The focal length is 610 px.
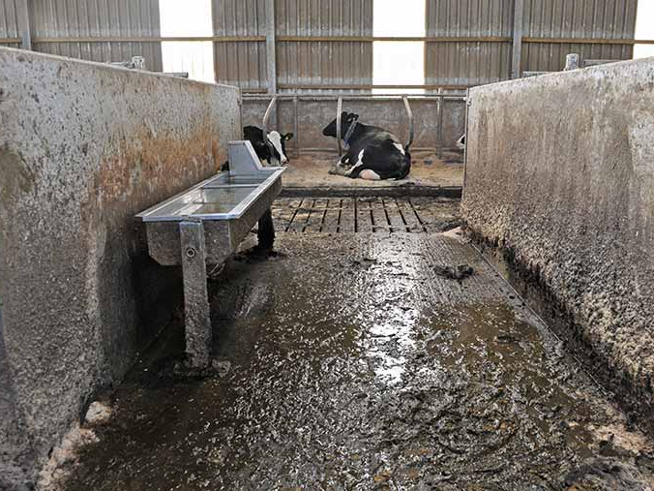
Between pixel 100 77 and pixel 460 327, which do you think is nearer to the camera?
pixel 100 77

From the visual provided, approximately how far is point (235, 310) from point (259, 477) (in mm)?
1659

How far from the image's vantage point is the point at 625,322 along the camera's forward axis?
2.27 meters

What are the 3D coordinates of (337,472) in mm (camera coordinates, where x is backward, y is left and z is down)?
(-1933, -33, 720)

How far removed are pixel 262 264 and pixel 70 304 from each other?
7.77 feet

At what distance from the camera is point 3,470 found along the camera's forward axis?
189cm

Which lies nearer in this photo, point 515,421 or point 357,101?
point 515,421

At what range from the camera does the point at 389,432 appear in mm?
2151

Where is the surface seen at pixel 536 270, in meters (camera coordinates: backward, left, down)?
(-3.38, -1.19, 0.14)

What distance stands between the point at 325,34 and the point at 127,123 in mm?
10302

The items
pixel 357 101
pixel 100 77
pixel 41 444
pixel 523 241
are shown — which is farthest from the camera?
pixel 357 101

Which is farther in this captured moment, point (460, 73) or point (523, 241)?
point (460, 73)

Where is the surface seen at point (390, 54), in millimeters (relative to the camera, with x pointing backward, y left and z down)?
(-12400, -1303, -3908)

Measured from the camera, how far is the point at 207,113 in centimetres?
420

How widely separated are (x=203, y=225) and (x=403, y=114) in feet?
32.9

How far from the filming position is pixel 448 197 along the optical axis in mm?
8047

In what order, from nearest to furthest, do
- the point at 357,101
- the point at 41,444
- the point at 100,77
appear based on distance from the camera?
the point at 41,444
the point at 100,77
the point at 357,101

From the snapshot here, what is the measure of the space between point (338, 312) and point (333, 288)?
467 mm

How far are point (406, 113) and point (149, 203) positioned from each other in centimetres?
971

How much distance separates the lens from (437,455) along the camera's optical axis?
2000mm

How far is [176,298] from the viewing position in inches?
138

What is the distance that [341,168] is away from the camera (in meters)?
9.68

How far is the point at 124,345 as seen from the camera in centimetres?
267
